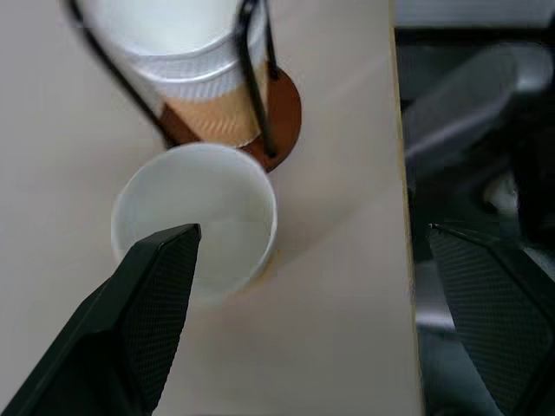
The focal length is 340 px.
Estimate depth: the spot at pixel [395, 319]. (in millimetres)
216 mm, roughly.
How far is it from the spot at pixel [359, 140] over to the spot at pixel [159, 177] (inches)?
That's roughly 5.8 in.
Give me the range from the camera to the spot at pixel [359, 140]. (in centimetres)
Depth: 25.0 cm.
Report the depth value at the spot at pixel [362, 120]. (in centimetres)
Depth: 25.5 cm.
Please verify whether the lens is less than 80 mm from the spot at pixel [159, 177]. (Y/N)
N
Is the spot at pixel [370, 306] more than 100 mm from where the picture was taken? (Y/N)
Y
